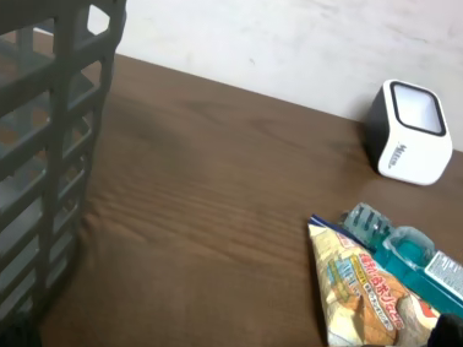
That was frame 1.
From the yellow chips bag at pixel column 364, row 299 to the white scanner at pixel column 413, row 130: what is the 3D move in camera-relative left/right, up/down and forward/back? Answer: 12.4 cm to the right, 15.0 cm up, 19.9 cm forward
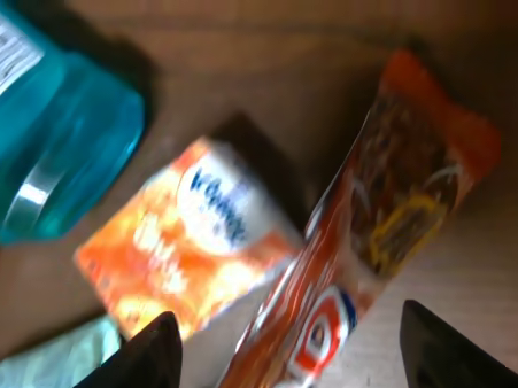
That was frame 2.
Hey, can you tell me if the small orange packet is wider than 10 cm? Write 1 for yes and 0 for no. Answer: 0
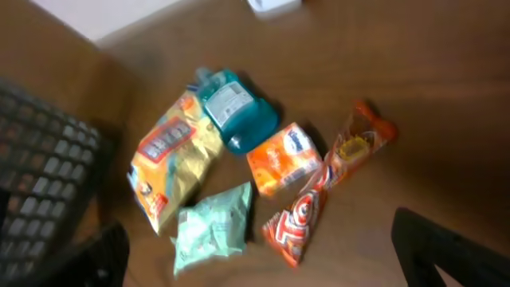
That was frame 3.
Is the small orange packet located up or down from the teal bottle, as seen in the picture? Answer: down
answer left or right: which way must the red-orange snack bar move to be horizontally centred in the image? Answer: left
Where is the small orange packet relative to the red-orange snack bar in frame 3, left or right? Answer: left
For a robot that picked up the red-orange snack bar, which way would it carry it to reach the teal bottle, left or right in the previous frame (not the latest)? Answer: left
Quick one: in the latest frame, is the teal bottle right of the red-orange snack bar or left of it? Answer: left
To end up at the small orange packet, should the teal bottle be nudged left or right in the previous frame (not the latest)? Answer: right
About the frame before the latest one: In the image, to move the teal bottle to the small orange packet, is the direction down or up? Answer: down
